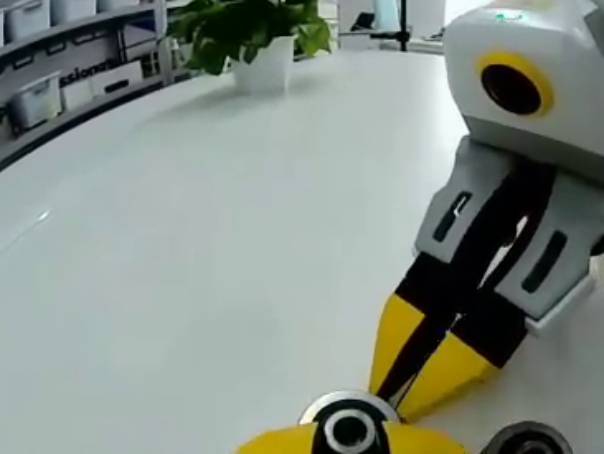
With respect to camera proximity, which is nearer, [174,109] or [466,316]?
[466,316]

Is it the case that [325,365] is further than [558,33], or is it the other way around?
[325,365]

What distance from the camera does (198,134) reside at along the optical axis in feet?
1.728

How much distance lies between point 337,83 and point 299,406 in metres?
0.778

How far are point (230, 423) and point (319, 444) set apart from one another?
65 millimetres

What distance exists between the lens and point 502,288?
0.111 m

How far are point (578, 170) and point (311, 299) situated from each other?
0.517 feet

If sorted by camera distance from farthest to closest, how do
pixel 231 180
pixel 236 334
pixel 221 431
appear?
pixel 231 180, pixel 236 334, pixel 221 431

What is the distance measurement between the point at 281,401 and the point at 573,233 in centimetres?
14.5

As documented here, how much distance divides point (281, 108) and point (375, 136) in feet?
0.767

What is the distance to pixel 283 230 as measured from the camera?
0.270 m

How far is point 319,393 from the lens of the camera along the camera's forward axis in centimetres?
15.1

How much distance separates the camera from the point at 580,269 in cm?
9.3

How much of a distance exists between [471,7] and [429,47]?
2.360 m

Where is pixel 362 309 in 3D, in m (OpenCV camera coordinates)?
(0.034, 0.047, 0.194)

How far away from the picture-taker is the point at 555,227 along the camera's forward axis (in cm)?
10.5

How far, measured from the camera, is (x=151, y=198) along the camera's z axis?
1.154ft

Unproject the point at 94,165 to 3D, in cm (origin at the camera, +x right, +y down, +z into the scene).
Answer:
(-34.0, -10.6, 49.4)

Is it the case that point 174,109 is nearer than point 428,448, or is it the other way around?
point 428,448

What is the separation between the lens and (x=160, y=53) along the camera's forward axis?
7.024ft

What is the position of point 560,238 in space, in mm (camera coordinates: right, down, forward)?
(94, 2, 103)

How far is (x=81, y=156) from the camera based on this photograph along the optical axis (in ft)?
1.862

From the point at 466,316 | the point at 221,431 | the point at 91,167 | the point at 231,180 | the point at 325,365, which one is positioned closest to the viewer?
the point at 466,316
